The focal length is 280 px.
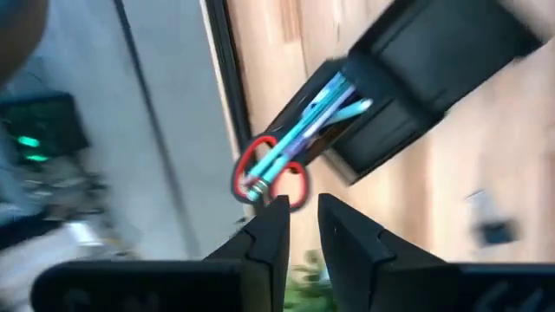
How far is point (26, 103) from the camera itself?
2017 millimetres

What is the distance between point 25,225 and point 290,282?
297.0 centimetres

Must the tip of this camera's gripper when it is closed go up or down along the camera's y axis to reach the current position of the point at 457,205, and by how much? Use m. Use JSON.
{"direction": "down", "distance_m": 0.032}

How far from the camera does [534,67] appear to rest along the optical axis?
235 millimetres

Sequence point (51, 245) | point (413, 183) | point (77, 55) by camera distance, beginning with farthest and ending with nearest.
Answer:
point (51, 245)
point (77, 55)
point (413, 183)

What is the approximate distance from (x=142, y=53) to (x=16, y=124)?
115.8cm

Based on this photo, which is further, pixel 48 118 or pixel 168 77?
pixel 48 118

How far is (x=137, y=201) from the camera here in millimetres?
2331

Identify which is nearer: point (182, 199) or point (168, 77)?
point (168, 77)

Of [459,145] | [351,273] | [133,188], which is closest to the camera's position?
[351,273]

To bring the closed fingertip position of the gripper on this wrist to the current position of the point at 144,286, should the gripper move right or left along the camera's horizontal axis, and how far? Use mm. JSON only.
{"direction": "left", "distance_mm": 27}

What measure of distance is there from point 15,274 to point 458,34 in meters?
3.502

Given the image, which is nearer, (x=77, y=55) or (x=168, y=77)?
(x=168, y=77)

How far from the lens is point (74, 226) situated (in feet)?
8.962

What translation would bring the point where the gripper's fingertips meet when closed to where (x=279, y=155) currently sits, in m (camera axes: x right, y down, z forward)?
(-0.010, -0.022, 0.135)

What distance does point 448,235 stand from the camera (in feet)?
1.051

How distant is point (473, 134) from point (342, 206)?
0.829ft

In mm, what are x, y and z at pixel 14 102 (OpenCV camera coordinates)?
(-1877, -398, 1969)

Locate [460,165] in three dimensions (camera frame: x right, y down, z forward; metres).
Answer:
(0.188, 0.007, 0.289)

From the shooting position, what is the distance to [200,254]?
7.114ft

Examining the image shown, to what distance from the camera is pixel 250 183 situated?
245mm

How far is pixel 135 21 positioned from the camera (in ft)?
5.288

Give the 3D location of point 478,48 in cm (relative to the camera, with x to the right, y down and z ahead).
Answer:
(17.6, -9.8, 24.5)

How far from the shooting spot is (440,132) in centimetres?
28.8

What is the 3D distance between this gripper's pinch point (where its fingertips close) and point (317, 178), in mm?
274

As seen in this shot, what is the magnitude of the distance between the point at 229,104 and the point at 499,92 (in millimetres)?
302

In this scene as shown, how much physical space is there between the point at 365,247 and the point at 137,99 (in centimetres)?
207.8
